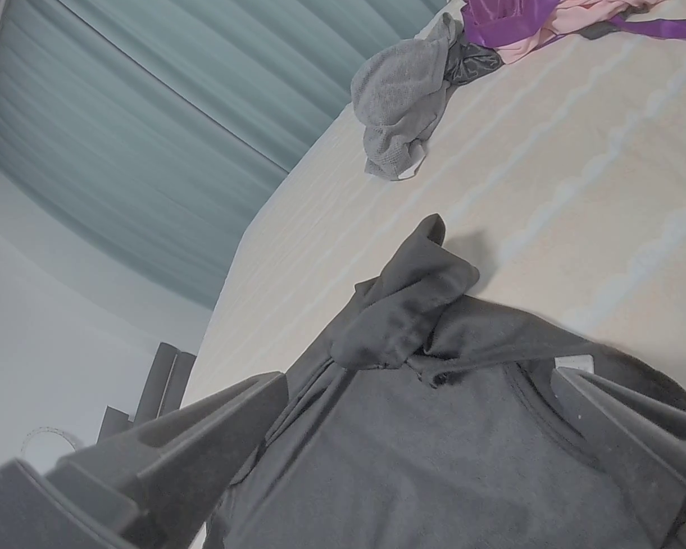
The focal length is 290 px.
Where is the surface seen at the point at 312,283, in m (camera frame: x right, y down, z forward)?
(-0.047, 0.014, 0.464)

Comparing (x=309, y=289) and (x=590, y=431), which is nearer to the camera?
(x=590, y=431)

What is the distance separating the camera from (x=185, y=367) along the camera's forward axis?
2323 mm

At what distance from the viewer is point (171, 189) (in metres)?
1.802

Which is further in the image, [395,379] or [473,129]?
[473,129]

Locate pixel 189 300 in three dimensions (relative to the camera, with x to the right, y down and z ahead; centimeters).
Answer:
(-142.1, 26.5, 263.9)

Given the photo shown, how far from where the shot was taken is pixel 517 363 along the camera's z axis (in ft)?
0.497

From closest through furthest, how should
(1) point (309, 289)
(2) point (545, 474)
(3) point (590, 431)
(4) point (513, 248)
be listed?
(3) point (590, 431) < (2) point (545, 474) < (4) point (513, 248) < (1) point (309, 289)

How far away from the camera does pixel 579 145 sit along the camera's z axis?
161mm

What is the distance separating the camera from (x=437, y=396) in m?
0.189

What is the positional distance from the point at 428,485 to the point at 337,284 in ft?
0.874

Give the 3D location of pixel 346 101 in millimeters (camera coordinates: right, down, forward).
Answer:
(-12, -903, 1391)

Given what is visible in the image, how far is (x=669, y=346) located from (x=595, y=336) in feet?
0.129

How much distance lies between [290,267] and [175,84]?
4.912 feet

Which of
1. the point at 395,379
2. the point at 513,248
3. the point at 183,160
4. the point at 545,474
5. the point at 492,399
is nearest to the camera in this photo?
the point at 545,474

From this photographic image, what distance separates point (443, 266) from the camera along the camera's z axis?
0.189 m

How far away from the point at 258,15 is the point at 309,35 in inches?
10.96

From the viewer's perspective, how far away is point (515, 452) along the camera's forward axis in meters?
0.129

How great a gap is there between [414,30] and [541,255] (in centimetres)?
151.3

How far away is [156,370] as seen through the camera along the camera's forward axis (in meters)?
2.182

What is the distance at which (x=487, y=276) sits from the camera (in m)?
0.197

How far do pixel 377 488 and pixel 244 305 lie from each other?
66.0 centimetres

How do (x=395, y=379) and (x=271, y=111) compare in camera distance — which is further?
(x=271, y=111)
